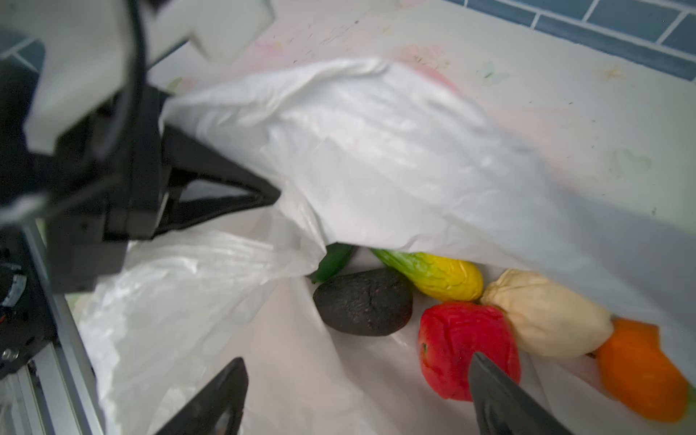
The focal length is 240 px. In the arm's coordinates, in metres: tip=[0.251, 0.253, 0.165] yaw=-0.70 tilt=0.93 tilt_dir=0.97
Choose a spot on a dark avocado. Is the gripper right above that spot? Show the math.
Dark avocado: pixel (363, 306)
Going straight down, the gripper lands at: (372, 359)
Error right in the picture ≈ -0.003 m
Error up in the picture ≈ 0.038 m
Picture right, in the arm's axes = (cos(yaw), sin(yaw)) = (cos(-0.70), sin(-0.70)) = (0.765, -0.644)
Picture up, in the arm's axes = (-sin(yaw), cos(yaw)) = (0.644, 0.765)
Move = error right · picture right + error up · picture up = -0.003 · (0.765, -0.644) + 0.038 · (0.644, 0.765) = (0.022, 0.031) m
Goal = tip + move = (0.251, 0.253) + (0.022, 0.031) = (0.273, 0.284) m
Distance to move = √(0.022² + 0.031²) = 0.038 m
Lined up (within 0.02 m)? 0.038 ≥ 0.02, so no
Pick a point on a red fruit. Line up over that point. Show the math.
Red fruit: pixel (459, 339)
Going straight down, the gripper lands at: (372, 359)
Error right in the picture ≈ 0.065 m
Error up in the picture ≈ 0.013 m
Picture right, in the arm's axes = (cos(yaw), sin(yaw)) = (cos(-0.70), sin(-0.70)) = (0.765, -0.644)
Picture up, in the arm's axes = (-sin(yaw), cos(yaw)) = (0.644, 0.765)
Move = error right · picture right + error up · picture up = 0.065 · (0.765, -0.644) + 0.013 · (0.644, 0.765) = (0.058, -0.032) m
Goal = tip + move = (0.251, 0.253) + (0.058, -0.032) = (0.309, 0.221) m
Distance to move = √(0.058² + (-0.032)²) = 0.066 m
Lined up before moving (within 0.02 m)? 0.066 ≥ 0.02, so no
